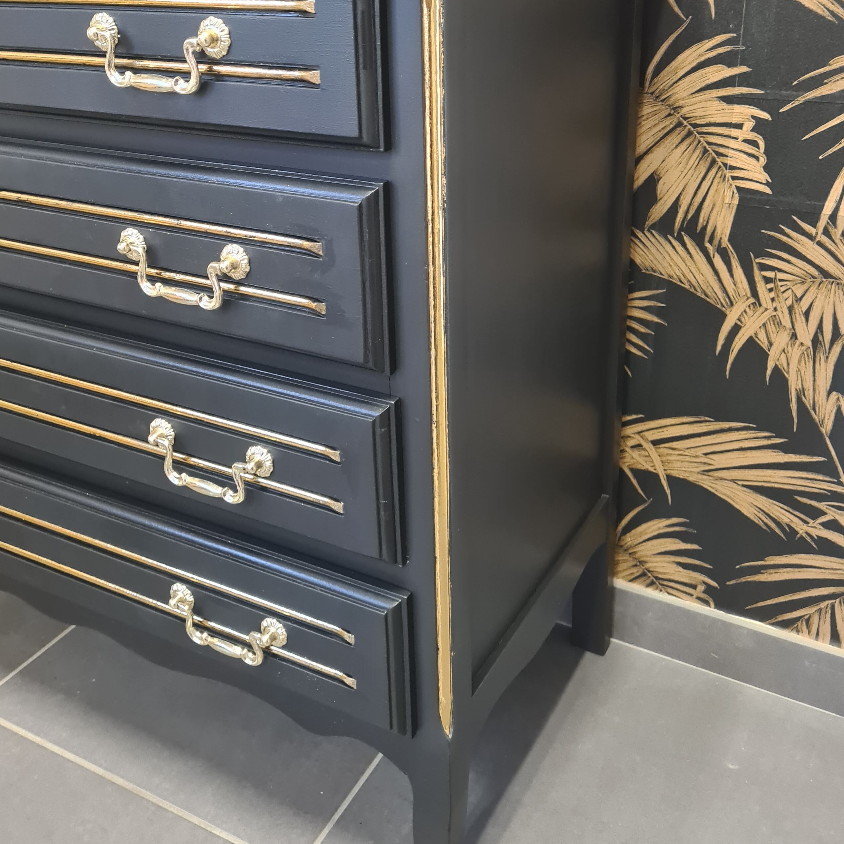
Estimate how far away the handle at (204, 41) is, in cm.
67.8
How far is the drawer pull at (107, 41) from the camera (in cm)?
67.8
